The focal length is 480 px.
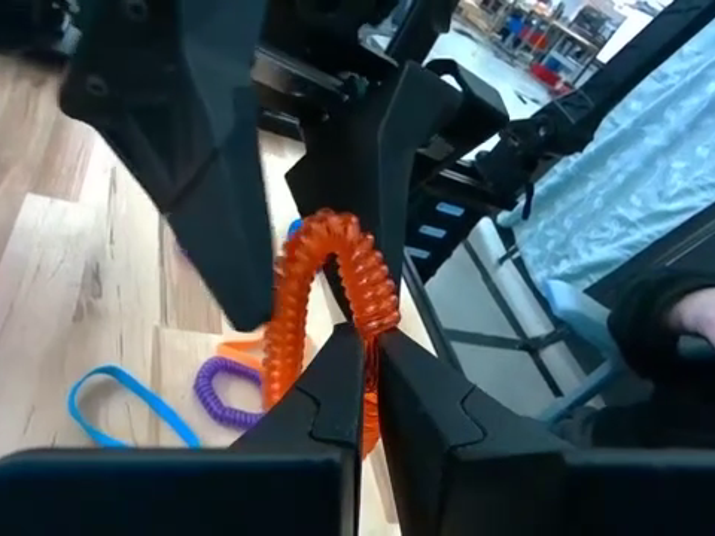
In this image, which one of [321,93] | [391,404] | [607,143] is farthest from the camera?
[607,143]

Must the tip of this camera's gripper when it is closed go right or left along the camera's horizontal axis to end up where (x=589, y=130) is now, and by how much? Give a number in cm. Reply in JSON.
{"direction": "right", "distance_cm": 28.6}

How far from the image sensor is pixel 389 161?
139 millimetres

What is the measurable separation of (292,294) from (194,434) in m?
0.178

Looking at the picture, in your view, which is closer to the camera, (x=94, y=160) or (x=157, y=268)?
(x=157, y=268)

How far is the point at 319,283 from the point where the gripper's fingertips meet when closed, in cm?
29.0

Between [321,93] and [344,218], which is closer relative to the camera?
[344,218]

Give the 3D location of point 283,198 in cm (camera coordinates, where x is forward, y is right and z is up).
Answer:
(46.4, -7.2, 6.7)

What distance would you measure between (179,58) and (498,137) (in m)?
0.672

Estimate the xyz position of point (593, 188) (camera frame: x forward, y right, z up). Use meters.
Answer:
(2.413, 1.133, 0.384)

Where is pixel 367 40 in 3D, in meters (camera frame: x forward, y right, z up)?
(0.155, 0.003, 0.073)

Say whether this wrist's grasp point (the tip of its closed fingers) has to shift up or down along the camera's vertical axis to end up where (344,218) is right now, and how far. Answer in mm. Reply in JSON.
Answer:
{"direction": "up", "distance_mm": 32}

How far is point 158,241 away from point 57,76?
0.226 m

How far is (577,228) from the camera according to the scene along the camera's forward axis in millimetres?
2421

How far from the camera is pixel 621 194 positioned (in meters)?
2.269

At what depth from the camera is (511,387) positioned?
1.959 m

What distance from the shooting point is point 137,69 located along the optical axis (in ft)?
0.370

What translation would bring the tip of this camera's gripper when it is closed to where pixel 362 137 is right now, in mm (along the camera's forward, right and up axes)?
(34, -1, 58)

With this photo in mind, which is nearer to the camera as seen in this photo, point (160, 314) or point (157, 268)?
point (160, 314)

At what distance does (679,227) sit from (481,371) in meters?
0.980

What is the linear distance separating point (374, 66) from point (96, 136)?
330mm

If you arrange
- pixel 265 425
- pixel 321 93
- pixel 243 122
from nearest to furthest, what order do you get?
pixel 265 425, pixel 243 122, pixel 321 93

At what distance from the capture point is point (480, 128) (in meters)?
0.186

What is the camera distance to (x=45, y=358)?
239mm

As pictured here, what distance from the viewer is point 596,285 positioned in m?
2.239

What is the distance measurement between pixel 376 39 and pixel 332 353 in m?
0.112

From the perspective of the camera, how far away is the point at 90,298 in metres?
0.278
